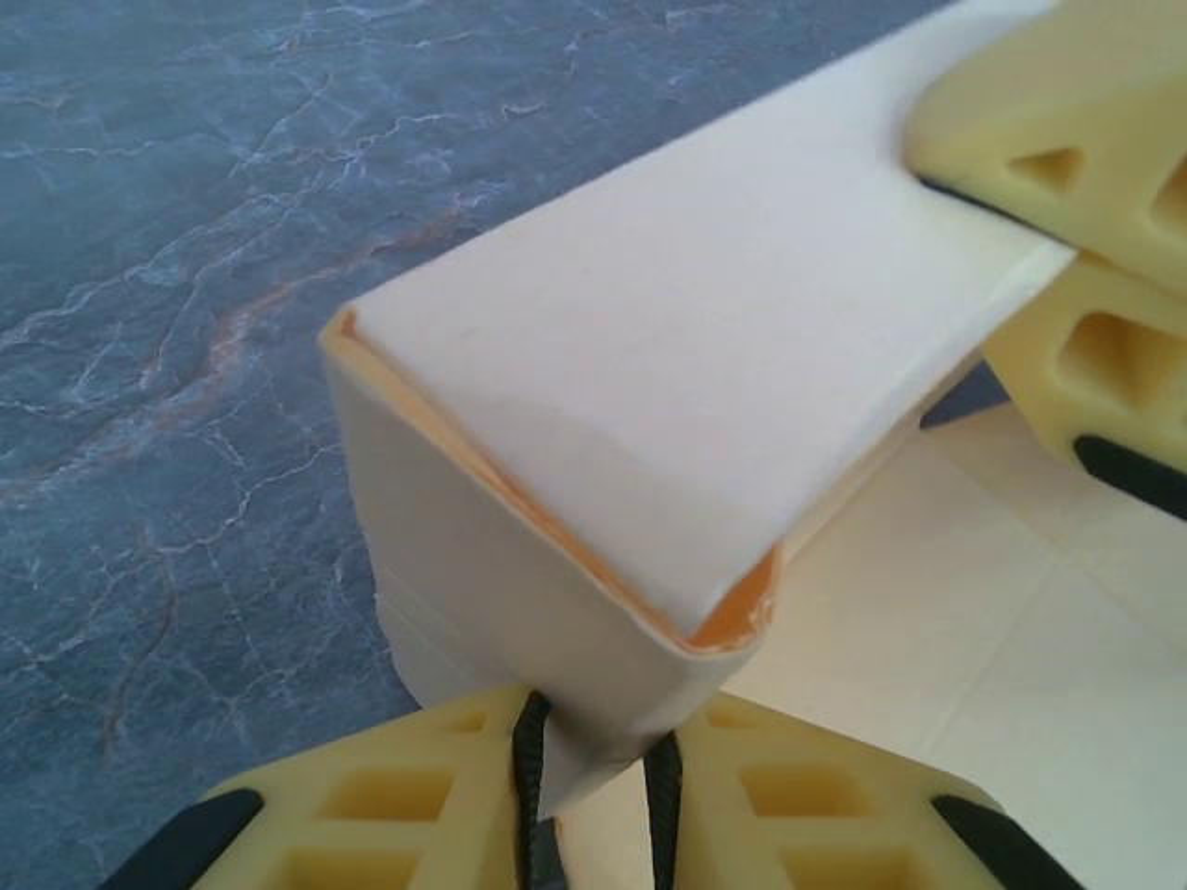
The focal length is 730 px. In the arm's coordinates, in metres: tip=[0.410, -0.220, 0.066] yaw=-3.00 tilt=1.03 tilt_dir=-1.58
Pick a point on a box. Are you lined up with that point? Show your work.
Box: pixel (705, 355)
Where the gripper would land if lowered straight down: (593, 716)
Offset right in the picture ~ 0.000 m
Offset up in the picture ~ 0.021 m
Picture right, in the arm's axes = (cos(yaw), sin(yaw)) = (cos(-3.00), sin(-3.00)) = (-0.990, -0.141)
Picture up, in the arm's axes = (-sin(yaw), cos(yaw)) = (0.141, -0.990)
Move = offset right * picture right + offset up * picture up = 0.000 * (-0.990, -0.141) + 0.021 * (0.141, -0.990) = (0.003, -0.021) m
Target = tip + move = (0.410, -0.220) + (0.003, -0.021) = (0.413, -0.241) m
Length of the move = sqrt(0.003**2 + (-0.021)**2) = 0.021 m
Lined up (within 0.02 m)? 0.021 >= 0.02, so no
